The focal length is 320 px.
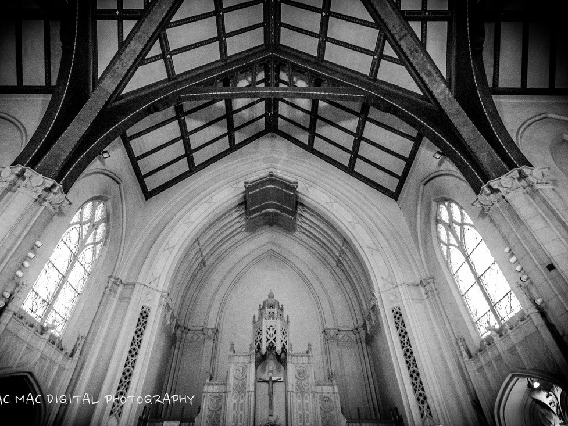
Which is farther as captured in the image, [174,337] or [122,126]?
[174,337]

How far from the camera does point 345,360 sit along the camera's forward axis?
14490mm

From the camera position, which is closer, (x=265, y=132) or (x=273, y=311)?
(x=273, y=311)

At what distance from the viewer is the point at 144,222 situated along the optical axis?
13.1 metres

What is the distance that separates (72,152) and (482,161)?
10626mm

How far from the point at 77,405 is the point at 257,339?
608cm

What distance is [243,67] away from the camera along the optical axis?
12195mm

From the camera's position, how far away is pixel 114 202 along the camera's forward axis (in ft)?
39.6

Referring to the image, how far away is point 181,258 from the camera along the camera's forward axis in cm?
1300

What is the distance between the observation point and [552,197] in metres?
7.59

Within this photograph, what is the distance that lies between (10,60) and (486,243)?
1484 cm

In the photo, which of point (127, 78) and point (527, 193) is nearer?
point (527, 193)

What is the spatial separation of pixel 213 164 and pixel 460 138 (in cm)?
1015

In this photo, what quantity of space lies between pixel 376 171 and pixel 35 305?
1290 cm

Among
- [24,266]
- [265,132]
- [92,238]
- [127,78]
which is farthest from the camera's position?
[265,132]

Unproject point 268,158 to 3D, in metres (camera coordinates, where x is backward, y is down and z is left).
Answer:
(-15.54, -2.62, 0.74)

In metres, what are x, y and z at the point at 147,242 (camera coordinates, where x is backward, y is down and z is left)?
(-12.70, 1.16, 5.47)

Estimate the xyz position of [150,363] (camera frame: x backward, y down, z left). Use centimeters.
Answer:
(-1068, 505, 448)

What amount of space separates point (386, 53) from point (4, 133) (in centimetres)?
1159

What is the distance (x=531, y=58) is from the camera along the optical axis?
976 centimetres

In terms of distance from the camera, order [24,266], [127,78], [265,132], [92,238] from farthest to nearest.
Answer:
[265,132] > [92,238] > [127,78] > [24,266]

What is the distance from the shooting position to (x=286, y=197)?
51.3 feet

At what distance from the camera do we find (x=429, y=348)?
413 inches
